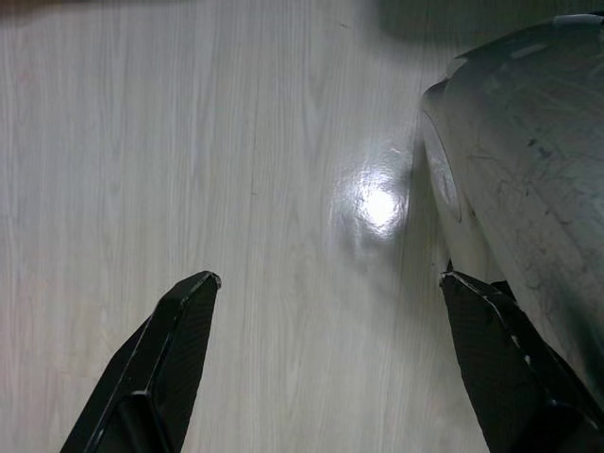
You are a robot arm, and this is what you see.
1. Estimate the camera's range to the spot at (561, 228). Measure in cm.
8.9cm.
2. Which one is more in the foreground, the spot at (199, 243) or the spot at (527, 176)?
The spot at (527, 176).
3. What's the length of the vector from the spot at (559, 251) to the spot at (561, 228) in cm?
0.5cm.
